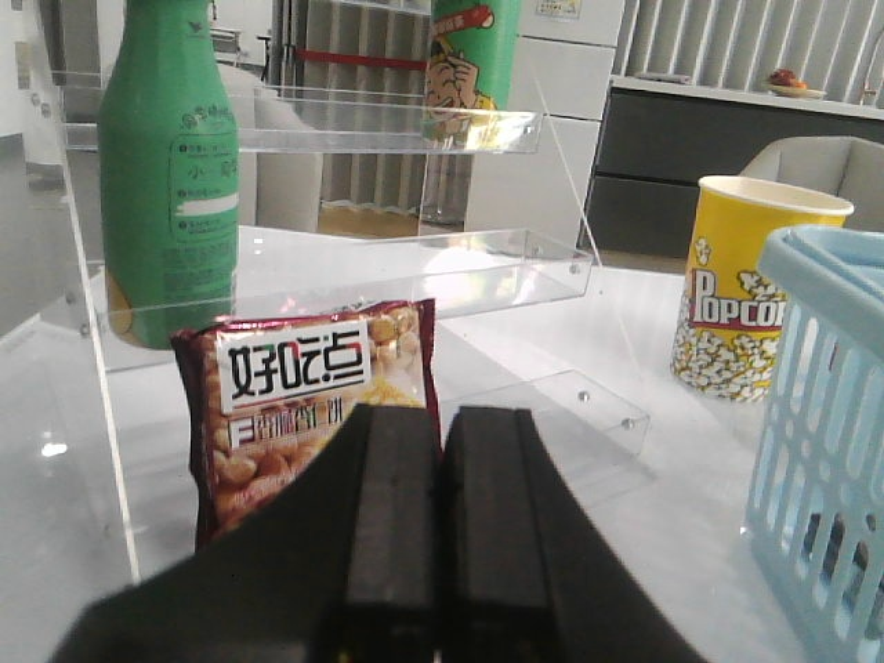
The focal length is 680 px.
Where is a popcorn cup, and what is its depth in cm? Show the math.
Location: (732, 310)
Endpoints: (741, 401), (778, 183)
Size in pixels = √((778 − 741)² + (401 − 183)²) = 221 px
Physical size ≈ 19.7 cm
Depth = focal length × physical size / size in pixels = 680 × 19.7 / 221 = 60.6 cm
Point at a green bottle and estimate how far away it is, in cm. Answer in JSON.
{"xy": [167, 125], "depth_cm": 31.7}
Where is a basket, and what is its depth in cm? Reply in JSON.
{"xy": [815, 511], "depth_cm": 34.7}
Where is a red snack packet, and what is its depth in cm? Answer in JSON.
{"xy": [271, 386], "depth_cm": 33.4}
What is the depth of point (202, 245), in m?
0.344
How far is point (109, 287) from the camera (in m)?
0.352
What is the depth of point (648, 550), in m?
0.406
